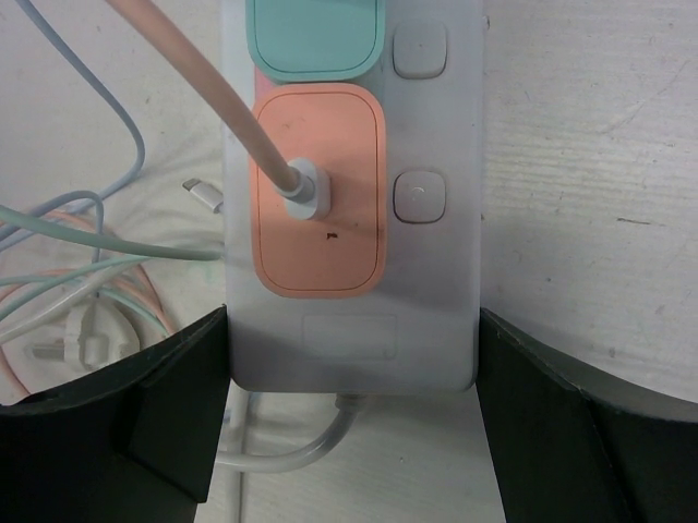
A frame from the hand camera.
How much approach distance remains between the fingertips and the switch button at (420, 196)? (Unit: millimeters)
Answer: 13 millimeters in the pointing direction.
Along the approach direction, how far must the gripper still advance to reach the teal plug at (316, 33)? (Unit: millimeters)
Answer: 30 millimeters or so.
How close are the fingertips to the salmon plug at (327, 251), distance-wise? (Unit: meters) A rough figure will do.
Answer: 0.04 meters in a straight line.
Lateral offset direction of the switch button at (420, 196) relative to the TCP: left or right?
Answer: The switch button at (420, 196)? right.
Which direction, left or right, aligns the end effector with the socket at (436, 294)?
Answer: I'm going with right.
